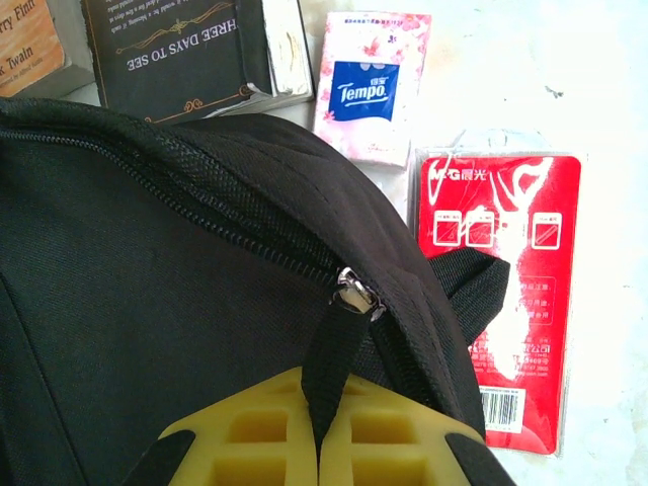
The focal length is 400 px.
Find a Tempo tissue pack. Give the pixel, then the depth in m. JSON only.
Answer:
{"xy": [373, 85], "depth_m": 0.195}

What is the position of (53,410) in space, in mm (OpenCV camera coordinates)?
(-134, 83, 200)

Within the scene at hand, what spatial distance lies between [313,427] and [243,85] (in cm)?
20.4

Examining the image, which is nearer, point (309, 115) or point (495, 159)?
point (495, 159)

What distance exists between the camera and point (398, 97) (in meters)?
0.19

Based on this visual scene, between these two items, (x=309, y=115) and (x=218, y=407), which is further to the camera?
(x=309, y=115)

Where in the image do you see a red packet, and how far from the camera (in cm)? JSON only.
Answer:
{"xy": [547, 344], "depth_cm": 20.8}

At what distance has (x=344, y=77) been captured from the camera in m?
0.20

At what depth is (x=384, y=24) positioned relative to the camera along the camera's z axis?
191 millimetres

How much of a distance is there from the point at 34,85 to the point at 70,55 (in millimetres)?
36

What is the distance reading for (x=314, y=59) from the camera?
230 mm

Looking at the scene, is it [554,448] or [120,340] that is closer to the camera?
[120,340]

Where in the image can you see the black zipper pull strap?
(334,354)

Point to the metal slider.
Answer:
[354, 296]

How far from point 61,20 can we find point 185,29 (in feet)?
0.27

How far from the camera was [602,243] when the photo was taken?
0.20 metres

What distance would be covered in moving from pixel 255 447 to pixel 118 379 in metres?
0.16

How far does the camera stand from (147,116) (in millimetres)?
252

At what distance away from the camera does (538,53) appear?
0.657ft

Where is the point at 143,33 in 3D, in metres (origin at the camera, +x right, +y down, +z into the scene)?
(-0.108, -0.132, 0.244)

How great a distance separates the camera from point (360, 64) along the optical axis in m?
0.20
